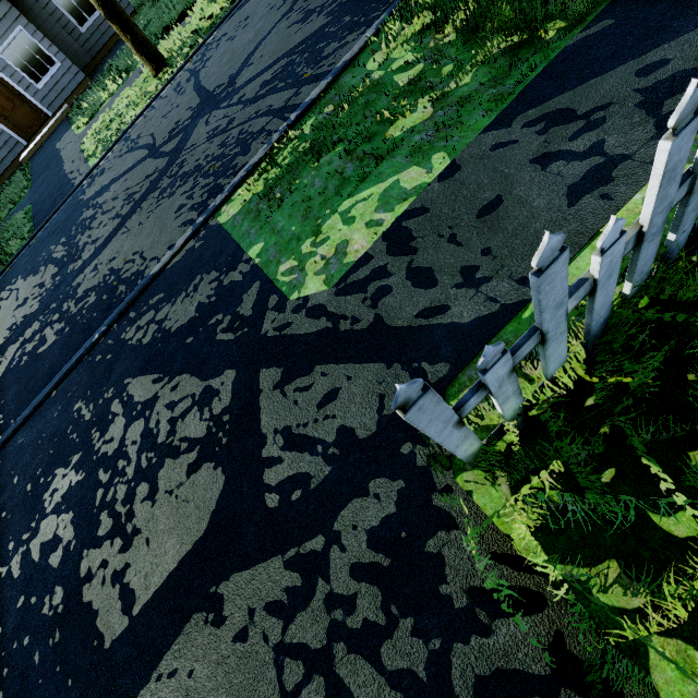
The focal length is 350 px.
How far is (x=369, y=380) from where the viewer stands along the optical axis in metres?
2.23

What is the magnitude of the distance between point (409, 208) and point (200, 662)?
3239 millimetres

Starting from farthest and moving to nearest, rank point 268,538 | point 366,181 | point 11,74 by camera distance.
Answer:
point 11,74 → point 366,181 → point 268,538

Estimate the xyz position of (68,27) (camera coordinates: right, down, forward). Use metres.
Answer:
(-12.45, -14.24, 15.47)

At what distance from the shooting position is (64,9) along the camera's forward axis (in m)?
15.2

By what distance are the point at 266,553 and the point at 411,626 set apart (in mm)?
935

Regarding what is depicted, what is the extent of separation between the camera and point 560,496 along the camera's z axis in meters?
1.31

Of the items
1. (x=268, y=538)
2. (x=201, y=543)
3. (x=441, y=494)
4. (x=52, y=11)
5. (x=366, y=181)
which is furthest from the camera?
(x=52, y=11)

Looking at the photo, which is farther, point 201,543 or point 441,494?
point 201,543

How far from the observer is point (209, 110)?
639 cm

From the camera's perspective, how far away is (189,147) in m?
6.11

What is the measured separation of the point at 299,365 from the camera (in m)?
2.57

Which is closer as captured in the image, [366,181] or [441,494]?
[441,494]

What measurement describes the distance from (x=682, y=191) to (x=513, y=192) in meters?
1.29

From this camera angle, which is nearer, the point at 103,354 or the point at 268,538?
the point at 268,538

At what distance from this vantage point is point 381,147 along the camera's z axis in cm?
326

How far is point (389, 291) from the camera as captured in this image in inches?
96.3

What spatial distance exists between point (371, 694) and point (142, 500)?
219 centimetres

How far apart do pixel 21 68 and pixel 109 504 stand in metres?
19.3

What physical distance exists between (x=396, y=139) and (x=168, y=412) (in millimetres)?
3233

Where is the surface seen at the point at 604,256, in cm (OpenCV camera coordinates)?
(76, -27, 104)

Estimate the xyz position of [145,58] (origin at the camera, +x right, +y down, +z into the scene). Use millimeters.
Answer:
(-5409, -7730, 9281)

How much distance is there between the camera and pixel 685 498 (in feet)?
3.87
